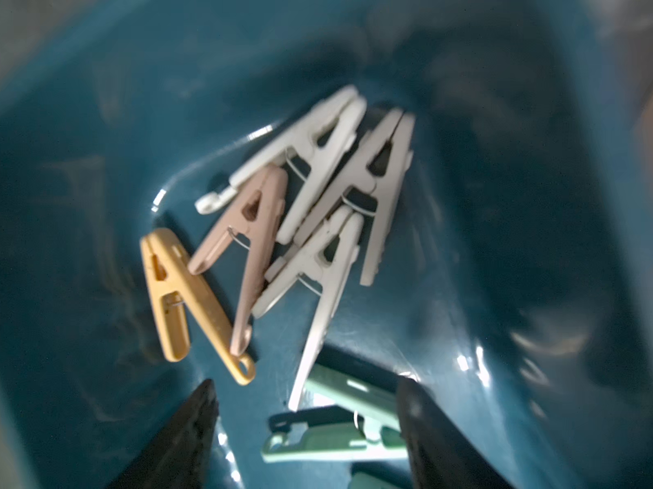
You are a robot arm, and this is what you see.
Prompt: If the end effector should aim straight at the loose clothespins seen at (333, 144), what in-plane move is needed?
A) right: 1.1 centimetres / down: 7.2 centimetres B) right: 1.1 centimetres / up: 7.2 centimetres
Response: B

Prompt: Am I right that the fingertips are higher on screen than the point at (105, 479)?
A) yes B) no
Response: A

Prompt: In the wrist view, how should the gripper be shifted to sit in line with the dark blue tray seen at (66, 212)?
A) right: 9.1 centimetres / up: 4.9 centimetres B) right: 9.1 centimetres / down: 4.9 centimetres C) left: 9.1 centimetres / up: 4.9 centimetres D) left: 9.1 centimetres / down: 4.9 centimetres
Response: C

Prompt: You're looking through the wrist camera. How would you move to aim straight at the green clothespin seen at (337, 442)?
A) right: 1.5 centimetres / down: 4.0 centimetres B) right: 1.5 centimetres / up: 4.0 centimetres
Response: A

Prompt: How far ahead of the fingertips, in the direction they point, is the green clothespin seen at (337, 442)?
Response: 0.8 centimetres.

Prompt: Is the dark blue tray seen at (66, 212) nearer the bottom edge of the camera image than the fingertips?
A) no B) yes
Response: A

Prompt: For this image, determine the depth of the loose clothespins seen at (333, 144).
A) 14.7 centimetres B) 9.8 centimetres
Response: B

